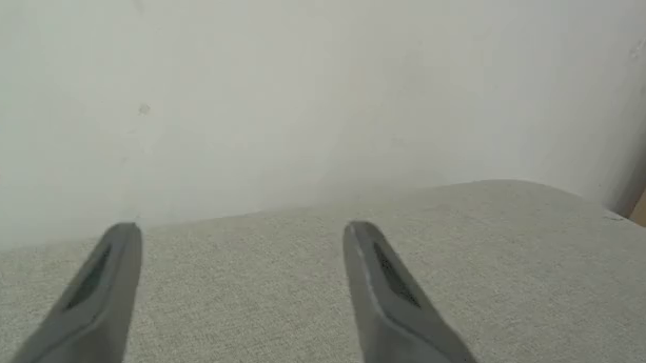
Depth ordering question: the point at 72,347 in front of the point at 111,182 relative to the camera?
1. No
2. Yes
2. Yes
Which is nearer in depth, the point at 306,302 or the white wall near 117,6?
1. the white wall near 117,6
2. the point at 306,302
2. the point at 306,302
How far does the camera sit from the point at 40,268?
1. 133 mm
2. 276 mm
2. 276 mm
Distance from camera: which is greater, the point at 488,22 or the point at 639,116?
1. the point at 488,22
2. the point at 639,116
2. the point at 639,116
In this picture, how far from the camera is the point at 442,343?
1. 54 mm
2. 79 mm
2. 79 mm
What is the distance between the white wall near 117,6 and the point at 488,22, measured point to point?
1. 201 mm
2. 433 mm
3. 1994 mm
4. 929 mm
2. 433 mm
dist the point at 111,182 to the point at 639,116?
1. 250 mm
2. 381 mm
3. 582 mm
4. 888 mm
4. 888 mm
